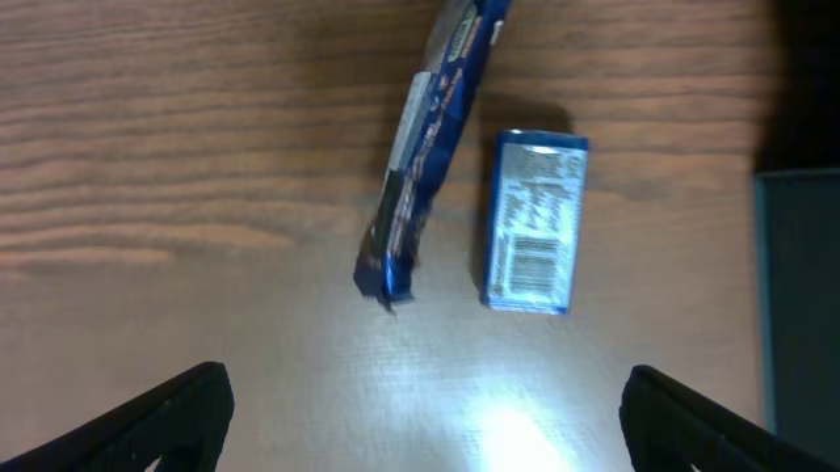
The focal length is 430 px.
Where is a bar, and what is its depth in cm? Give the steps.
Location: (431, 144)
Opposite edges: (396, 137), (452, 156)
Size in pixels = √((452 − 396)² + (156 − 137)²) = 59 px
Physical size ≈ 2.6 cm
Depth = focal length × physical size ÷ size in pixels = 430 × 2.6 ÷ 59 = 18.9 cm
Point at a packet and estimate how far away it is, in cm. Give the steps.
Location: (537, 226)
Opposite edges: (526, 311), (543, 132)
Size in pixels = √((543 − 526)² + (311 − 132)²) = 180 px
Physical size ≈ 7.7 cm
Depth = focal length × physical size ÷ size in pixels = 430 × 7.7 ÷ 180 = 18.4 cm
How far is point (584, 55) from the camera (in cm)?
19.5
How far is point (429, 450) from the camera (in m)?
0.220
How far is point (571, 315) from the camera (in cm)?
21.0
